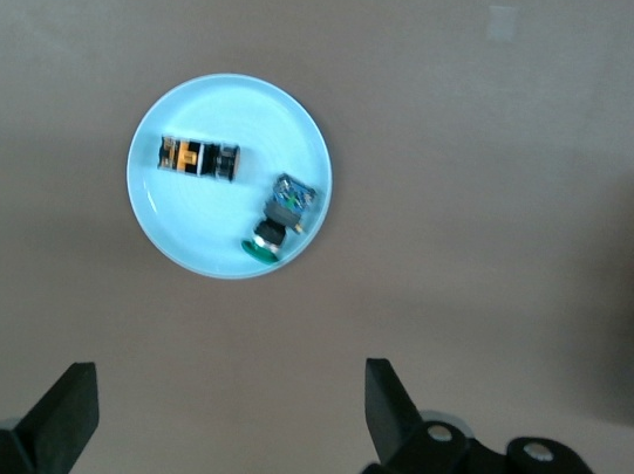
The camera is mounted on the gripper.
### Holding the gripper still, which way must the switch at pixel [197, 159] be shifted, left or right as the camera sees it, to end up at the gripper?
Right.

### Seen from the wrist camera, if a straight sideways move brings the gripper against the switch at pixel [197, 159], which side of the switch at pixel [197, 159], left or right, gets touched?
Right.

